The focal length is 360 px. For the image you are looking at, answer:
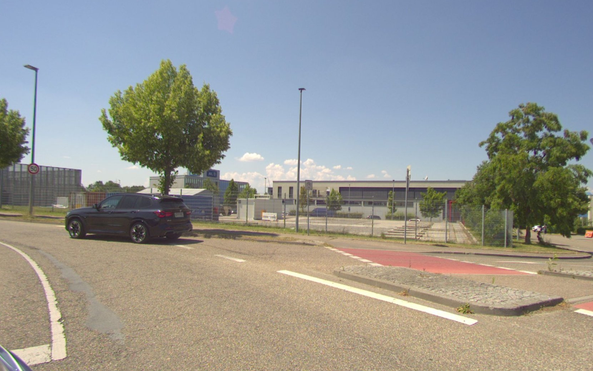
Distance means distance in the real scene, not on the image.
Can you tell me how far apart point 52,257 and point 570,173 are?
2441 cm

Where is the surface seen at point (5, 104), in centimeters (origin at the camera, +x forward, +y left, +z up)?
(2351, 1875, 504)

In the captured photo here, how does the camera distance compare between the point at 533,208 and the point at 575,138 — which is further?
the point at 533,208

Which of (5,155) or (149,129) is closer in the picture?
(149,129)

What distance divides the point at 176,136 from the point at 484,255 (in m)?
13.4

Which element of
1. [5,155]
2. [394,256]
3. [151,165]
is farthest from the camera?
[5,155]

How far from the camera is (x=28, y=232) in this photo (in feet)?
49.7

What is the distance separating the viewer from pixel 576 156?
875 inches

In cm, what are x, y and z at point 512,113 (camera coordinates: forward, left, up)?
(2346, -1426, 465)

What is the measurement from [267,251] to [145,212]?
14.3 ft

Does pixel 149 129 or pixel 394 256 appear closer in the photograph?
pixel 394 256

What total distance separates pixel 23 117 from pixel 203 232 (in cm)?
1938

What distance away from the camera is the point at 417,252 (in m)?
13.0

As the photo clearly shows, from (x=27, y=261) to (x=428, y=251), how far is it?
12.3 metres

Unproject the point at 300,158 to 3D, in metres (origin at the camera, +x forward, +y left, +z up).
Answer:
(19.15, -0.24, 1.40)

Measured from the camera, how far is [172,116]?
47.4 ft

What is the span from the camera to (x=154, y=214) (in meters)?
11.7

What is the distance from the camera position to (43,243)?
38.1ft

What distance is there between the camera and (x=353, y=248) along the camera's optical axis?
43.0 ft

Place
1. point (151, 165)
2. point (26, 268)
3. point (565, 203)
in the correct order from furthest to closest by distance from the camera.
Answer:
1. point (565, 203)
2. point (151, 165)
3. point (26, 268)

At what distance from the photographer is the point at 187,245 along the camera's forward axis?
39.5 feet

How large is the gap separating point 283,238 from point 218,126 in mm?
5875

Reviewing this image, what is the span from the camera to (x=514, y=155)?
25.4m
